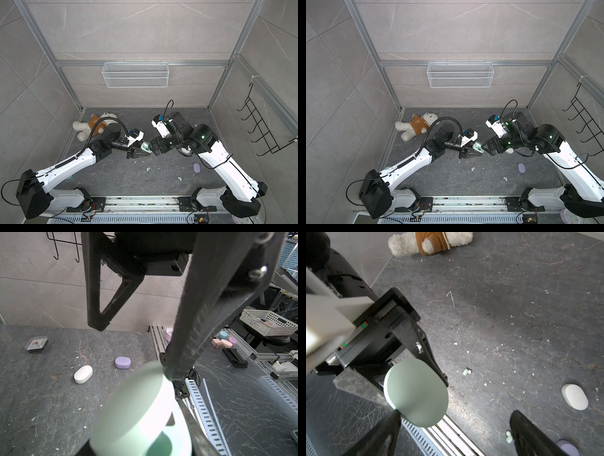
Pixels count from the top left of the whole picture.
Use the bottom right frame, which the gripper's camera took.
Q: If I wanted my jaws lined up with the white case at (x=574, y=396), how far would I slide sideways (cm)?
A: Something like 30.9 centimetres right.
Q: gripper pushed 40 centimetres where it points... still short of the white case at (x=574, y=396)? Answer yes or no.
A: No.
